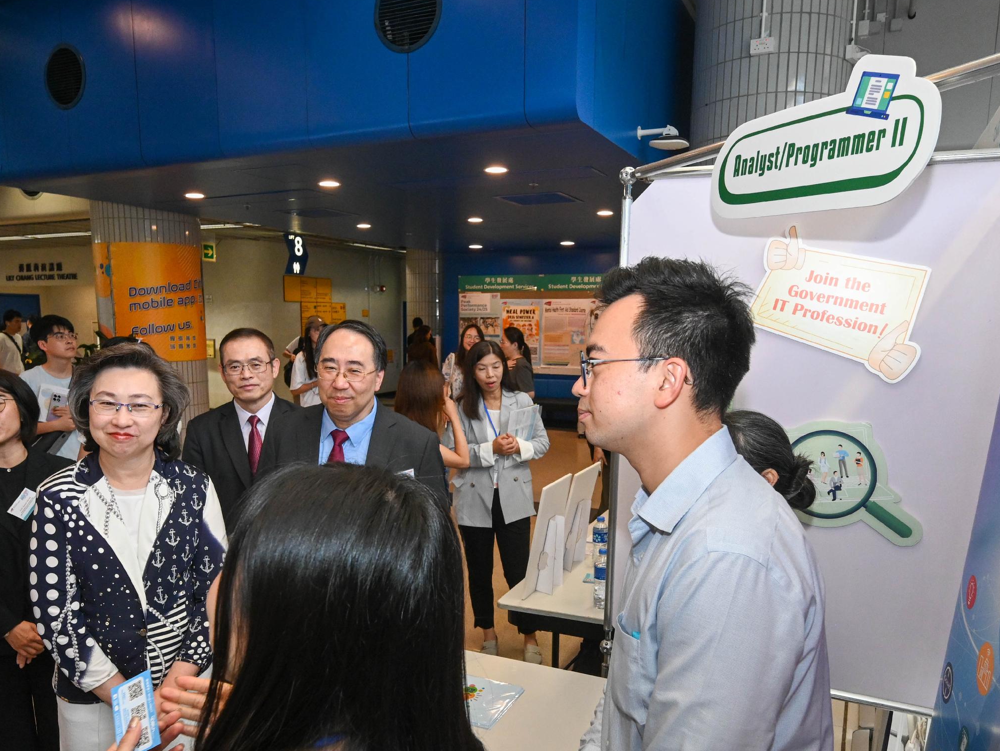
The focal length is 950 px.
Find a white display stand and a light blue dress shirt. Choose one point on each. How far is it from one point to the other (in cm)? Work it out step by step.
White display stand: at (902, 413), depth ≈ 182.7 cm
Light blue dress shirt: at (716, 702), depth ≈ 115.1 cm
Difference in the image plane ≈ 65.5 cm
Depth difference = 182.7 − 115.1 = 67.6 cm
Total distance = √(difference in the image plane² + depth difference²) = √(65.5² + 67.6²) = 94.1 cm
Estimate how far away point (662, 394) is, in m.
1.343
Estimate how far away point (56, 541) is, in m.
1.789
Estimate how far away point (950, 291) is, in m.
1.743
